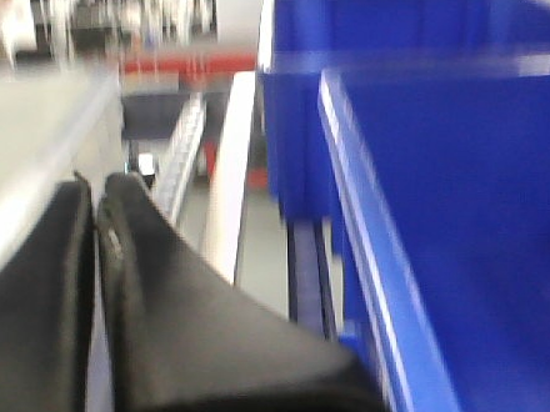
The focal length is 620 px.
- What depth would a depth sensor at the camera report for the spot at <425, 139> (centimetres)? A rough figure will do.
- 55 cm.
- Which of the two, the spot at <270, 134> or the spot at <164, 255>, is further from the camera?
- The spot at <270, 134>.
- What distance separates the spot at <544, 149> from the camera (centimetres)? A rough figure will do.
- 55 cm.
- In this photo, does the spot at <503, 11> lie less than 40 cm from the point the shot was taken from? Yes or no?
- No.
